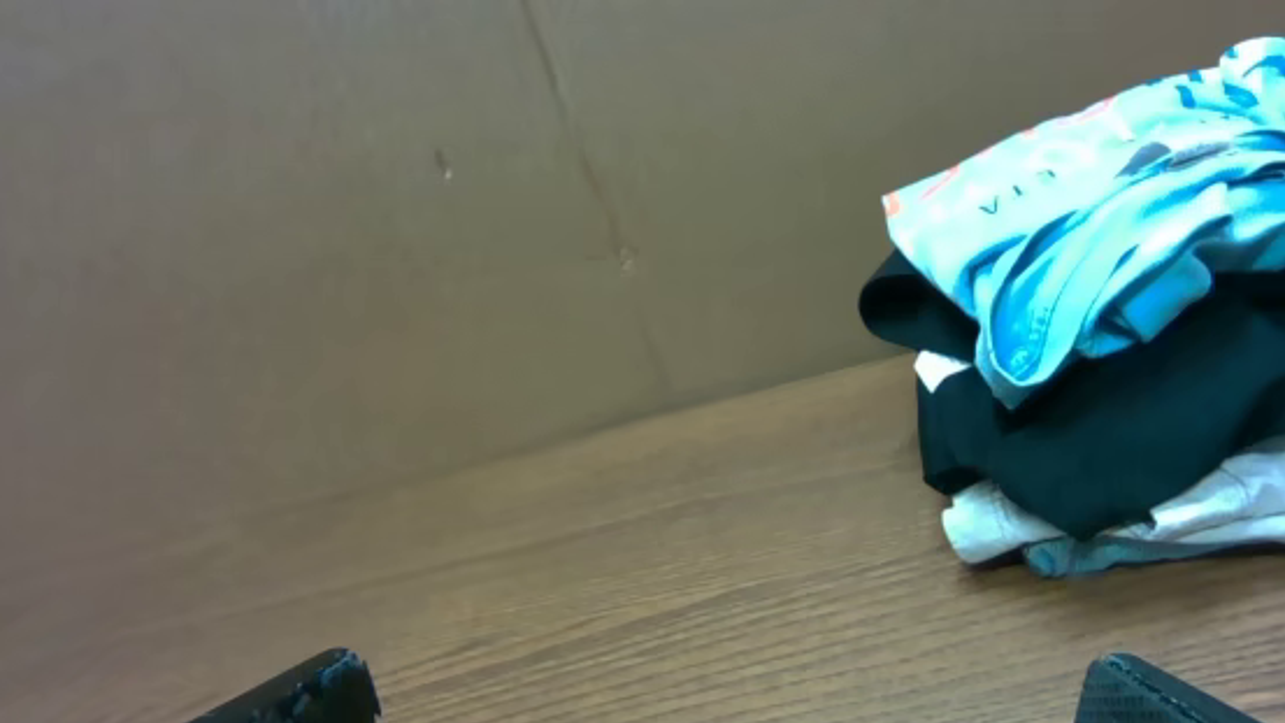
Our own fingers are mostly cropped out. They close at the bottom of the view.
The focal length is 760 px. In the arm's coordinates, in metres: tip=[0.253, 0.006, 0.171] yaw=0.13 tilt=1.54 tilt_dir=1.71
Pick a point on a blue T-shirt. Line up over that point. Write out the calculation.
Blue T-shirt: at (1151, 187)
Going straight down, the gripper lands: below the image
Error right in the image: about 0.173 m
Error up in the image: about 0.248 m
Image right, in the arm's axes = (cos(yaw), sin(yaw)) = (cos(0.13), sin(0.13)) = (0.992, 0.130)
Image up, in the arm's axes = (-sin(yaw), cos(yaw)) = (-0.130, 0.992)
Move = error right * image right + error up * image up = 0.173 * (0.992, 0.130) + 0.248 * (-0.130, 0.992) = (0.139, 0.269) m
Target = tip + move = (0.253, 0.006) + (0.139, 0.269) = (0.392, 0.275) m
Length of the move = sqrt(0.139^2 + 0.269^2) = 0.303 m
Already lined up (within 0.02 m)? 0.303 >= 0.02, so no
